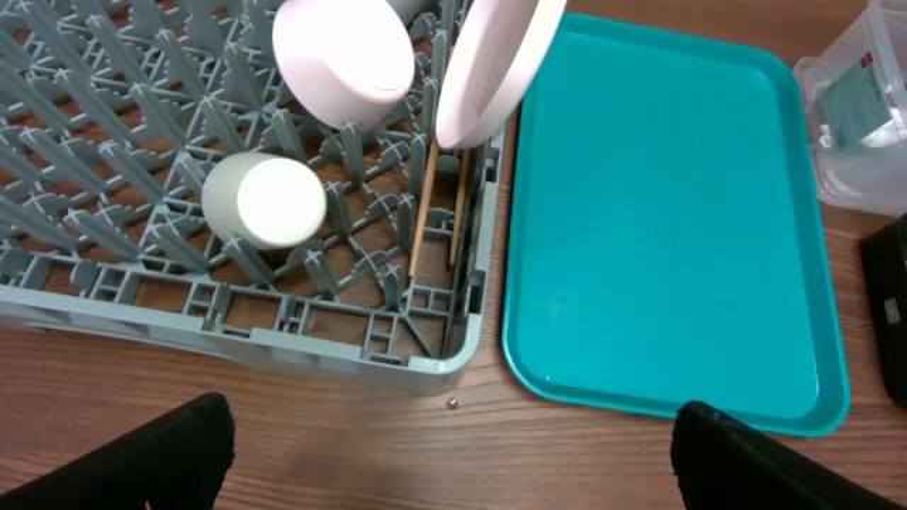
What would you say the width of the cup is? roughly 61 mm
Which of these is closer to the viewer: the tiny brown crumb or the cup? the cup
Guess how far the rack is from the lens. roughly 410 mm
